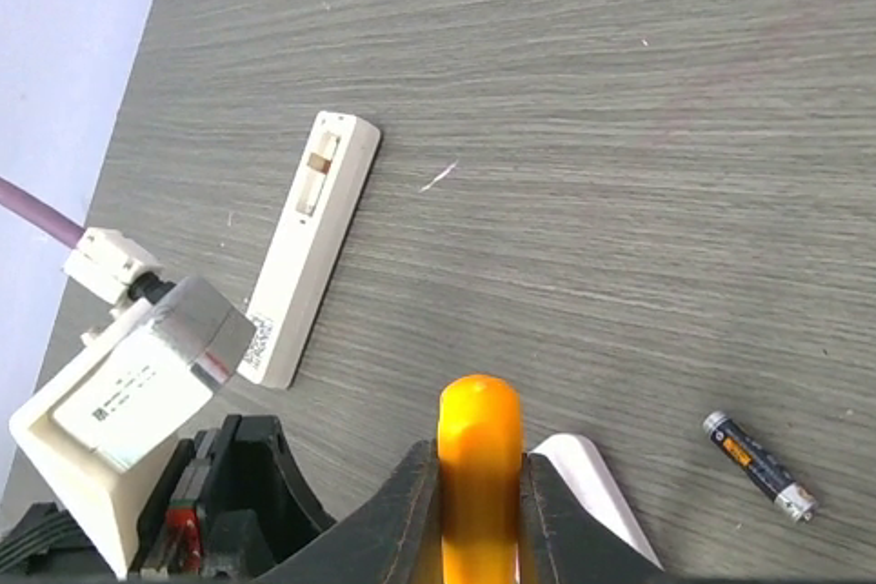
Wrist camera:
(1) Pulling a string tight with the small dark-and-metal battery at (742, 450) as the anchor and the white remote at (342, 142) as the far end, which way does it stretch in the image, right or left?
Solution: Left.
(2) A person facing toward the camera: which side of the small dark-and-metal battery at (742, 450) is the white remote on for them, left or right?
Solution: Right.
(3) Looking from the bottom of the picture upward, is the white remote seen earlier than the small dark-and-metal battery at (742, 450)?
Solution: No.
(4) With y pointing up, when moving the mouse from the small dark-and-metal battery at (742, 450) to the white remote, is the vertical offset positive or negative?
Solution: Positive.
(5) Is the claim 'the white remote is nearer the camera than the small dark-and-metal battery at (742, 450)' false?
Solution: Yes.
(6) Moving straight at a fixed speed, which of the small dark-and-metal battery at (742, 450) or the white remote would take the camera fewer seconds to touch?
Solution: The small dark-and-metal battery.
